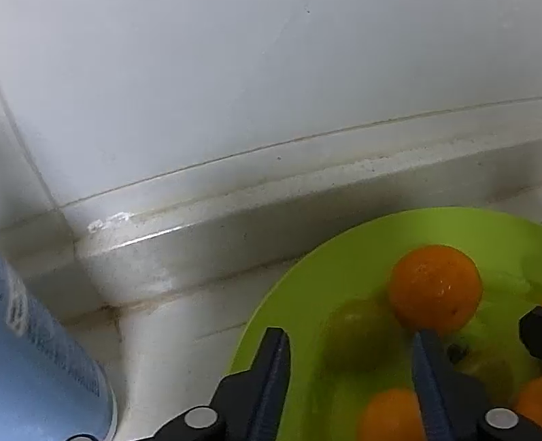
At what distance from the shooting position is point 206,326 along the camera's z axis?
198 millimetres

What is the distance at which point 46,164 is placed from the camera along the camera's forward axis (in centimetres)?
15.4

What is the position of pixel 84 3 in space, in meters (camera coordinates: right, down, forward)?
(-0.065, -0.071, 0.116)

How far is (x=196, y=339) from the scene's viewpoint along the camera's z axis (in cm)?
19.3

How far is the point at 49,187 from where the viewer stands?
162 mm

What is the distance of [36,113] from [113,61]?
36 millimetres

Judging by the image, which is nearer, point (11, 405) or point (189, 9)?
point (11, 405)

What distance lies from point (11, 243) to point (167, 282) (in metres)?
0.082

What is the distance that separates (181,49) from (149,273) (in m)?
0.106

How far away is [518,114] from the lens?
205mm

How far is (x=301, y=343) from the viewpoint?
0.556ft

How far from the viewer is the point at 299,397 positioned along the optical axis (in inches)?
6.14

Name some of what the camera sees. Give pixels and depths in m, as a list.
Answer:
- green plate [308, 430]: 0.148 m
- fruit [364, 333]: 0.160 m

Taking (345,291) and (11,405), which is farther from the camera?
(345,291)

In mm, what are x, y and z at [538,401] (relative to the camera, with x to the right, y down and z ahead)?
(97, 68, 121)

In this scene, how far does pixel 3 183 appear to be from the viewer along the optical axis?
0.499ft

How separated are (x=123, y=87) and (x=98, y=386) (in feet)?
0.377

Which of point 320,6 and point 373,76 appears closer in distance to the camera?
point 320,6
